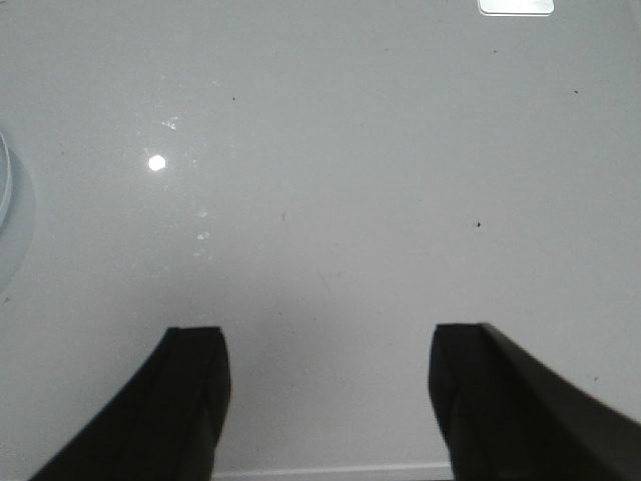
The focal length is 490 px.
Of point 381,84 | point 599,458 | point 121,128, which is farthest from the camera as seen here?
point 381,84

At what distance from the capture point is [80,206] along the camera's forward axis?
0.37 m

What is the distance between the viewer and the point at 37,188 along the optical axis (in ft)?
1.23

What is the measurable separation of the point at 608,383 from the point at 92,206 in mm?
387

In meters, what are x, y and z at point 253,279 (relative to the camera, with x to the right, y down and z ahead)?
(-0.046, 0.036, 0.356)

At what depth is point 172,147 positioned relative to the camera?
0.39 m

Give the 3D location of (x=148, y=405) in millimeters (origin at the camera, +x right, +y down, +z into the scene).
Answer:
(-29, 30, 85)

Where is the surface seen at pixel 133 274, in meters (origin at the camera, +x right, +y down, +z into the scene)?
(-0.131, 0.032, 0.353)

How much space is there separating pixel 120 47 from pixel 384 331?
326mm

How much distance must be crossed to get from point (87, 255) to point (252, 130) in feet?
0.51

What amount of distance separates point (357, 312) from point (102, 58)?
0.30 metres

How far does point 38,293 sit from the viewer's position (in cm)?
34.6

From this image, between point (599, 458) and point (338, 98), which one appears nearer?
point (599, 458)

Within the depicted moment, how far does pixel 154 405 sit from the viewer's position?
8.5 cm

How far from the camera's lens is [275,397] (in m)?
0.33

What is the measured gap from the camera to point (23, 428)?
0.31 metres

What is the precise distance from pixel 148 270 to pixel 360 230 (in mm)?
157

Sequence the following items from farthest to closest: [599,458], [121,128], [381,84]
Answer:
[381,84], [121,128], [599,458]

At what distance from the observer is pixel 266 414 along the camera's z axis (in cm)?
32.1

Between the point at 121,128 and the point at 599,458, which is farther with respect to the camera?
the point at 121,128

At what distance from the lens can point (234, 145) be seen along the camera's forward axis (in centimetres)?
39.7

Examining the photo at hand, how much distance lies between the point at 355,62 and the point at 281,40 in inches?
2.69
